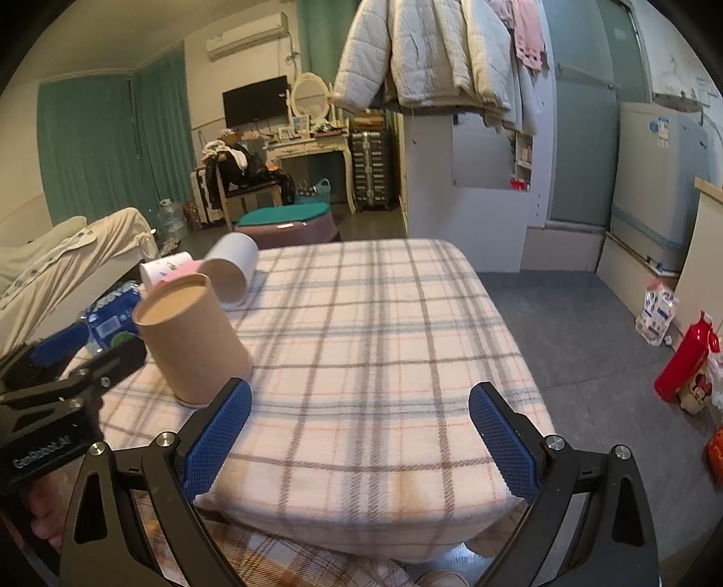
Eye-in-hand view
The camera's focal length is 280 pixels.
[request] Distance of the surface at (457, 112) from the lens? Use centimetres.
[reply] Approximately 87.6 centimetres.
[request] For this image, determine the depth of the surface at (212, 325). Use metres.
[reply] Close to 0.191 metres.
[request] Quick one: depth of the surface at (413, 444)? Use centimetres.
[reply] 16.5 centimetres.
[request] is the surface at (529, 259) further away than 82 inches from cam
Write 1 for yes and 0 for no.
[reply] 0
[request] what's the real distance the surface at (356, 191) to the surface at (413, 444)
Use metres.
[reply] About 2.349 metres.
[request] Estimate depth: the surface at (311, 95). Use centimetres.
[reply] Maybe 204.2 centimetres.
